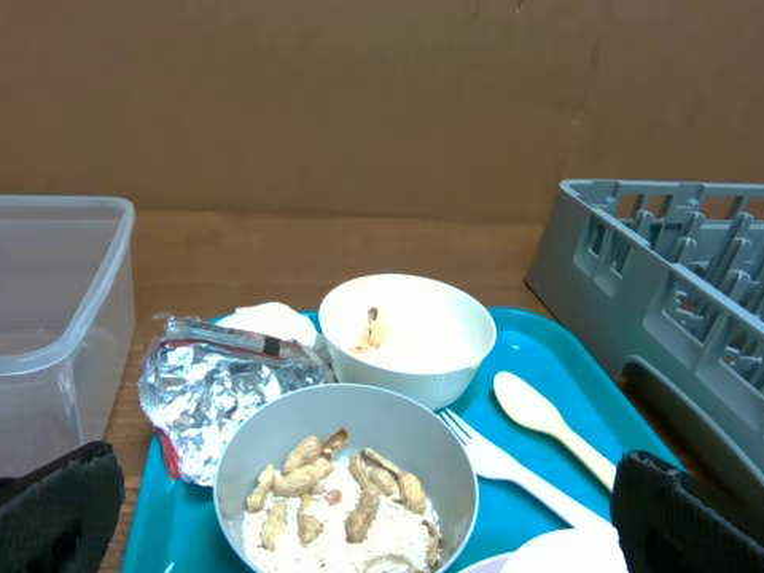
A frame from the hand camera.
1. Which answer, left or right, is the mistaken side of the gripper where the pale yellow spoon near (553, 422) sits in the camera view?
left
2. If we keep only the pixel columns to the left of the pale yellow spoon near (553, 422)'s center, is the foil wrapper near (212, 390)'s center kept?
yes
